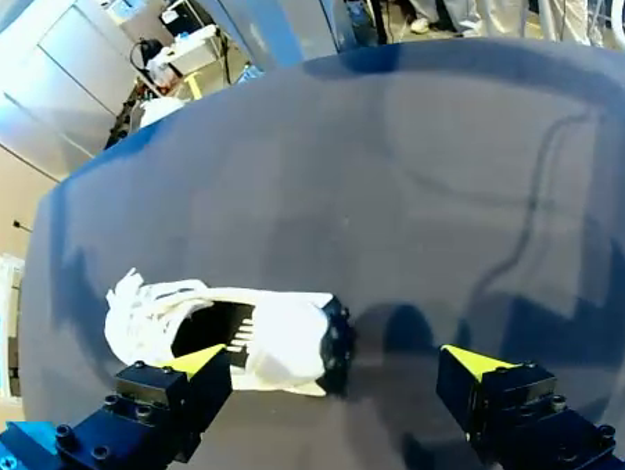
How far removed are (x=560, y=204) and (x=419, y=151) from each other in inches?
6.42

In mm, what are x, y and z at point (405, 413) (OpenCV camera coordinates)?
(76, 152, 207)

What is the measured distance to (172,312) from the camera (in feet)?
0.654

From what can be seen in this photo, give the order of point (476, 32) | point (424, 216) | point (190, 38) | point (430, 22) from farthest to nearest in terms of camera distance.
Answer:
1. point (190, 38)
2. point (430, 22)
3. point (476, 32)
4. point (424, 216)

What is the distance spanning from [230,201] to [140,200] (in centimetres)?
19.4

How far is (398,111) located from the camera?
312 mm

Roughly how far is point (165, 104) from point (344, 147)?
6.056ft

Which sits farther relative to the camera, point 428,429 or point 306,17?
point 306,17

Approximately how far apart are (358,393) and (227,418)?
0.142 meters

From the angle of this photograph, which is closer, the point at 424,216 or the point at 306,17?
the point at 424,216

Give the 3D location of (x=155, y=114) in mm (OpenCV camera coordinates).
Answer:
(-1036, -783, 1605)

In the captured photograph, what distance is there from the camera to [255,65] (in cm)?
76.4

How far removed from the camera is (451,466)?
0.173 meters

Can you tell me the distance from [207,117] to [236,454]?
46.4 centimetres

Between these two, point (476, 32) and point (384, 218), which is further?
point (476, 32)

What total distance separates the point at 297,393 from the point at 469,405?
0.206m

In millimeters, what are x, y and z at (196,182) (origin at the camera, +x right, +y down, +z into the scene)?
(-161, -72, 377)

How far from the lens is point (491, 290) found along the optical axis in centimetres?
21.8

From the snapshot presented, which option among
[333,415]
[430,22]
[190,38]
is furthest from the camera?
[190,38]

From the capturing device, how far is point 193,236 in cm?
34.6

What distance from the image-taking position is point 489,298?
21.6cm

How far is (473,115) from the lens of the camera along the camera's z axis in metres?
0.279

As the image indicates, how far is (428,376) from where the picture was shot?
212 mm
